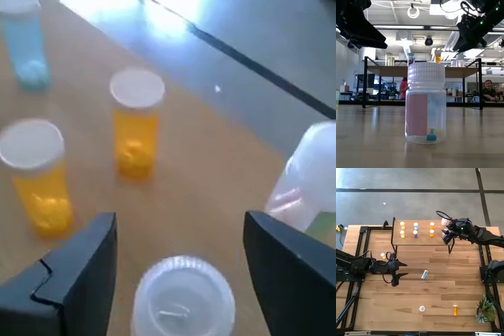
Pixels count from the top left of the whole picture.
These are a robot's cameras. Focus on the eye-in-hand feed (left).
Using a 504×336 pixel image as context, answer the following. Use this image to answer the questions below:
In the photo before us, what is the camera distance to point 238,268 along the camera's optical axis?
7.30 inches

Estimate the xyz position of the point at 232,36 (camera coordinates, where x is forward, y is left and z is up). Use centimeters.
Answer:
(201.0, -34.2, 70.4)

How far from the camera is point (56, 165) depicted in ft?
0.493

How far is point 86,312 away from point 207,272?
56 millimetres

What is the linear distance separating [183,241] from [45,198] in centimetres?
7.2

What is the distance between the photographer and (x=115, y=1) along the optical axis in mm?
2149

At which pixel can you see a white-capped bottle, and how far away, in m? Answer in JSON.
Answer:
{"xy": [179, 308], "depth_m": 0.114}

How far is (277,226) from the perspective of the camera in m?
0.094

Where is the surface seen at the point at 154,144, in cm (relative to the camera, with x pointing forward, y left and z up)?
(19.9, 0.7, 1.3)

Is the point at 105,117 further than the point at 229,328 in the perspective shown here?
Yes

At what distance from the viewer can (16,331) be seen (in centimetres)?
4.2

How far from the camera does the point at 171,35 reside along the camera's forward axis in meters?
1.983

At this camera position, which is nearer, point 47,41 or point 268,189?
point 268,189

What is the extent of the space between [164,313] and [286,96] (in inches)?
69.25

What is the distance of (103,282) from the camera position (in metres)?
0.083

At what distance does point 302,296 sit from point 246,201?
0.448 feet

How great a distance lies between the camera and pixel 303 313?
75 mm

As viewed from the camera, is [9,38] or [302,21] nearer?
[9,38]
